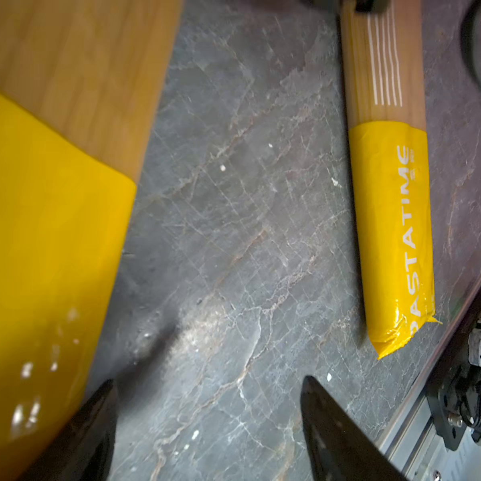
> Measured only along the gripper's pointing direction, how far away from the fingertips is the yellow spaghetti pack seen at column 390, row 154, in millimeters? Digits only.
127
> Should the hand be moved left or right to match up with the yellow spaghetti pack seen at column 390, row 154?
right
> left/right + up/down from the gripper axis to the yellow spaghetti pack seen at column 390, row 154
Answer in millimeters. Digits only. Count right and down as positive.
(126, -53)
